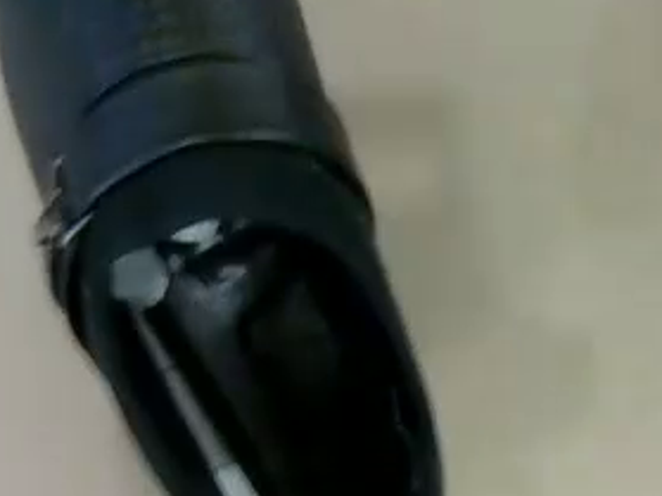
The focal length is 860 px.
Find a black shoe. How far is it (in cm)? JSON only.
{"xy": [207, 224], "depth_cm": 16.6}
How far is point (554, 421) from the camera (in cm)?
30.0
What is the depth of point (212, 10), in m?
0.188
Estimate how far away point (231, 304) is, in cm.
18.1
